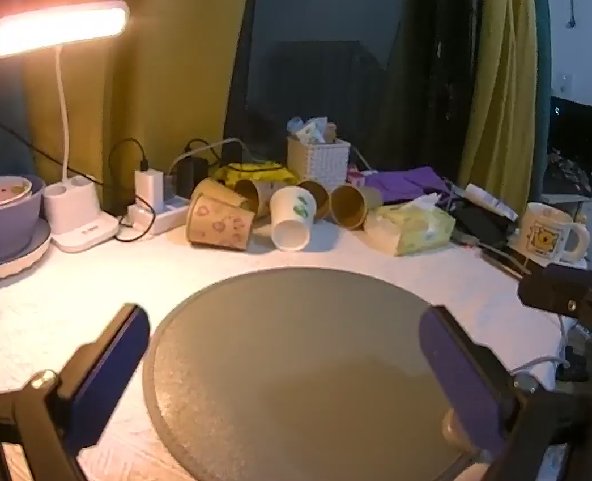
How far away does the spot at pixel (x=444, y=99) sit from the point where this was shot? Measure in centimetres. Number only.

108.6

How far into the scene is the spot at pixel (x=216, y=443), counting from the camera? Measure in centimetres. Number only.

20.9

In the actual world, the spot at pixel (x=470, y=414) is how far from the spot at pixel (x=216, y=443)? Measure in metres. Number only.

0.192

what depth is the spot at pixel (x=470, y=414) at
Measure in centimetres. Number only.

7.8

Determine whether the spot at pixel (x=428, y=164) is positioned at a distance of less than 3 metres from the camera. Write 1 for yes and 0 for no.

1

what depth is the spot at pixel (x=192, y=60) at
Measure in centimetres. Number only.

48.7

